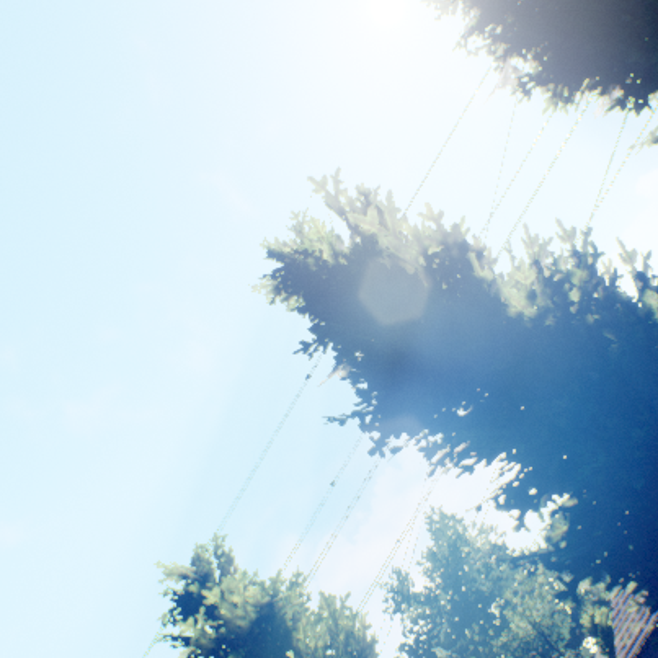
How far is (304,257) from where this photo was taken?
29.4 ft

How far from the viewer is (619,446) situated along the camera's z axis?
4.67m

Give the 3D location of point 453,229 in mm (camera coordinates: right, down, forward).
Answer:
(1678, -1297, 6861)

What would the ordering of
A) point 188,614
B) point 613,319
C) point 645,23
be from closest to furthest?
1. point 613,319
2. point 645,23
3. point 188,614

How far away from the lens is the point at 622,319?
4.94 meters

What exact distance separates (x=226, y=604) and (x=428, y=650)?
272 feet

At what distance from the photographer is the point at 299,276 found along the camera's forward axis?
7.66 m

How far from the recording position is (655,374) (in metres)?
4.66

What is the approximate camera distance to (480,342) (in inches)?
260

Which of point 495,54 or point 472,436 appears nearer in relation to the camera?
point 472,436

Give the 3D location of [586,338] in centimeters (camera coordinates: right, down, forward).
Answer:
(277, 11, 527)

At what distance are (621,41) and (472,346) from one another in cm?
489

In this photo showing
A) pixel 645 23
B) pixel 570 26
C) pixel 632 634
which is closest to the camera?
pixel 645 23

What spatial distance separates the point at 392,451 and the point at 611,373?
3139mm

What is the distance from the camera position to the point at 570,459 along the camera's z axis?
5.72 m

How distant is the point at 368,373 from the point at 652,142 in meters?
5.33

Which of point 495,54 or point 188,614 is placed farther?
point 495,54

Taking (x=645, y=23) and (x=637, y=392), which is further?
(x=645, y=23)

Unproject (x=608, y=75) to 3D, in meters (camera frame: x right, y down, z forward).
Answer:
(3.82, -3.42, 6.90)

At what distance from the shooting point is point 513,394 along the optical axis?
5357 mm

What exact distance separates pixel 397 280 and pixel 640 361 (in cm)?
351

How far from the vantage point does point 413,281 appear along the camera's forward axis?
298 inches

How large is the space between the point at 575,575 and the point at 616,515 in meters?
0.89
